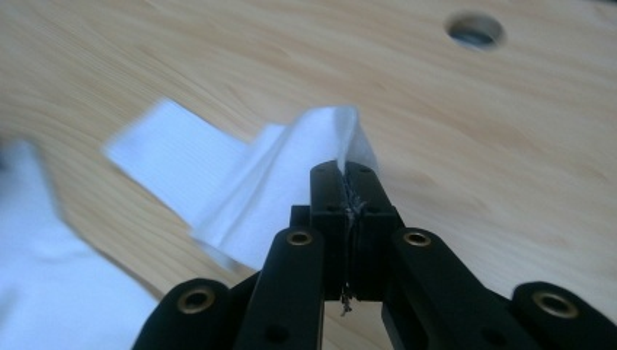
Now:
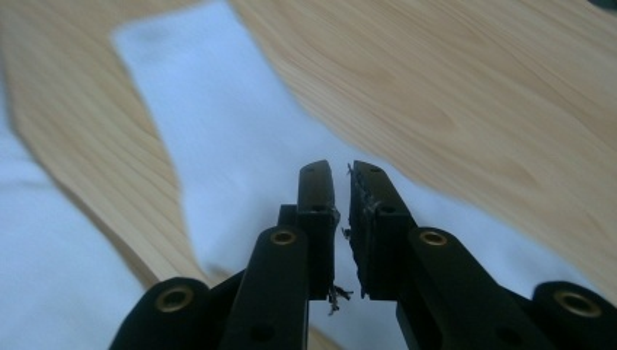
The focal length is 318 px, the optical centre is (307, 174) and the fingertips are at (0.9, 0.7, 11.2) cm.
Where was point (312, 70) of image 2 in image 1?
[258, 133]
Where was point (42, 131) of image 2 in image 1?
[82, 217]
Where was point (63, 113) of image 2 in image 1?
[94, 201]
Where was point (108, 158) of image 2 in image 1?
[129, 226]
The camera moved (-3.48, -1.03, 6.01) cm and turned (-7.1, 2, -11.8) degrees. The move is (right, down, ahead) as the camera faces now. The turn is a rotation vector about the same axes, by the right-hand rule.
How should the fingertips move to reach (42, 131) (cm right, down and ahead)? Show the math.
Same point in image 1: (82, 217)
Lens distortion: small, but there's too little parallax to triangulate reliably
Depth ≈ 16.5 cm
Right of the camera ≈ -13.9 cm
Down from the camera ≈ -2.2 cm
From the fingertips = (right, down, depth) - fingertips = (-13.9, -2.2, 16.5) - (0.9, 0.7, 11.2) = (-14.8, -2.9, 5.3) cm
If I closed now, would that point be between the fingertips? no
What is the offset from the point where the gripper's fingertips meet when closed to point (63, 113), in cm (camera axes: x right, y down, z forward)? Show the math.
Same point in image 1: (94, 201)
Lens distortion: small
With the camera's turn undone = (94, 201) rotated by (7.1, -2, 11.8) degrees = (79, 115)
Disparity in x = 79 - 63 = 16 px
Pixels from centre = 79 - 307 = -228 px
Depth = (focal length · move right - pixels from centre · move ahead) / disparity = (318 · (-3.48) - (-228) · 6.01) / 16 = (-1106.64 - (-1370.28)) / 16 = 263.64 / 16 = 16.5 cm
Right of the camera ≈ -12.8 cm
Down from the camera ≈ -3.3 cm
From the fingertips = (right, down, depth) - fingertips = (-12.8, -3.3, 16.5) - (0.9, 0.7, 11.2) = (-13.7, -4.0, 5.3) cm
If I closed now, would that point be between the fingertips? no
